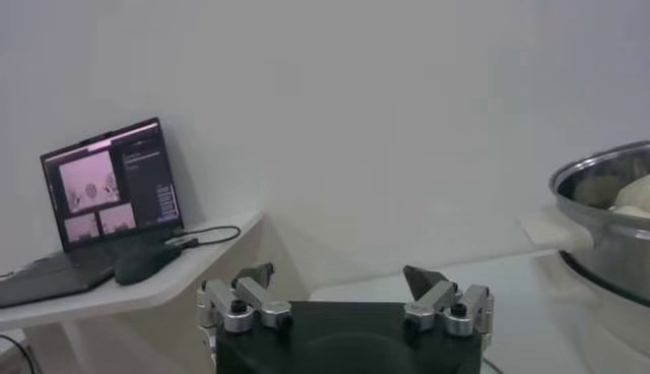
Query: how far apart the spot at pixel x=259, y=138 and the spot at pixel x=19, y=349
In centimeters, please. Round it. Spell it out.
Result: ninety-four centimetres
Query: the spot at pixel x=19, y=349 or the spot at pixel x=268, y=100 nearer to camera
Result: the spot at pixel x=268, y=100
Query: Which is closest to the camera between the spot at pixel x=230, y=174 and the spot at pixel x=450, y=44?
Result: the spot at pixel x=450, y=44
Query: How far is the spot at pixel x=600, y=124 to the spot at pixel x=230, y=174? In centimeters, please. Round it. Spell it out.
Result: seventy-two centimetres
